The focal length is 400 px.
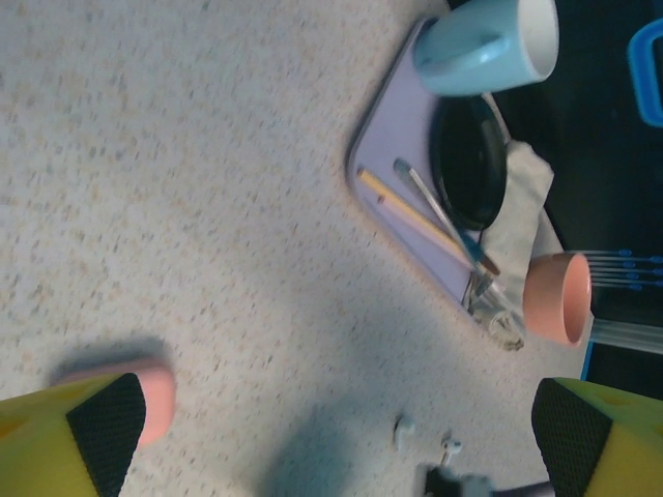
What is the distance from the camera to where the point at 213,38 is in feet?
0.818

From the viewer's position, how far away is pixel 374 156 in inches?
13.64

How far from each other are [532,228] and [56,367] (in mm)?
512

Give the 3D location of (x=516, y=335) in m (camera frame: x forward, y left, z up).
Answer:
(0.454, -0.209, -0.100)

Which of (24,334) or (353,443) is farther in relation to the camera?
(353,443)

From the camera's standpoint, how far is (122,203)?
217 millimetres

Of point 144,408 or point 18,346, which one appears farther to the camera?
point 18,346

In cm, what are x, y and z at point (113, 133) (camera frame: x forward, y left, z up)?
(21.3, 11.6, 6.1)

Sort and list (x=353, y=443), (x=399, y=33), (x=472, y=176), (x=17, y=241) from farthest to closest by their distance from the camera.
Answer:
1. (x=472, y=176)
2. (x=399, y=33)
3. (x=353, y=443)
4. (x=17, y=241)

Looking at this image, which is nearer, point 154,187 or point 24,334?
point 24,334

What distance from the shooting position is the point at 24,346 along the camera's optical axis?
18.9 cm

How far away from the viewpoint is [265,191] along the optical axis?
27.9 centimetres

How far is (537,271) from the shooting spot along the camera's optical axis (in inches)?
19.92

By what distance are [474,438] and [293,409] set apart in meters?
0.305

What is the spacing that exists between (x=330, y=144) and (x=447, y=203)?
146mm

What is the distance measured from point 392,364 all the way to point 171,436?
208 millimetres

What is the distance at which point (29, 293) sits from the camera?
0.624 feet

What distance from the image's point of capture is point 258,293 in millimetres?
278

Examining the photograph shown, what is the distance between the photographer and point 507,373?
1.814ft

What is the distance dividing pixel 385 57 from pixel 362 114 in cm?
6.5

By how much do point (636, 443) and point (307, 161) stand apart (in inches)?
10.47

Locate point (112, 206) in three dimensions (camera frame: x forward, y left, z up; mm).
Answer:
(214, 117, 22)

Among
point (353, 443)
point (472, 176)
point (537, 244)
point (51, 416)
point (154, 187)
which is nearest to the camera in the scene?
point (51, 416)
